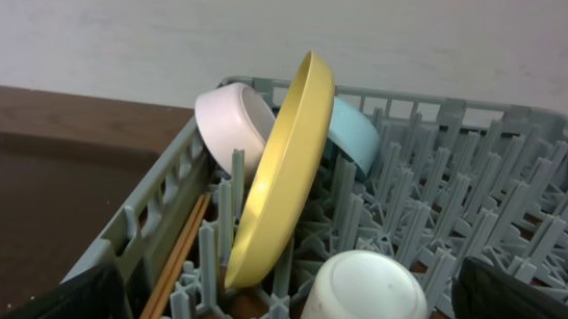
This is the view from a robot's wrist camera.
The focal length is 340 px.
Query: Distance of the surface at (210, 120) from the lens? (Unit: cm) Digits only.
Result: 34.5
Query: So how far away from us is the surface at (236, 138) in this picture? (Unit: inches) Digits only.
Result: 13.6
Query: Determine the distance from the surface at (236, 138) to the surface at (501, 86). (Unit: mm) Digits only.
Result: 468
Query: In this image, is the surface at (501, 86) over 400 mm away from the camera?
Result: yes
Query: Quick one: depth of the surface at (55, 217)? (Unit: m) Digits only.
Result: 0.346
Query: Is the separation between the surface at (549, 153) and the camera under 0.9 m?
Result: yes
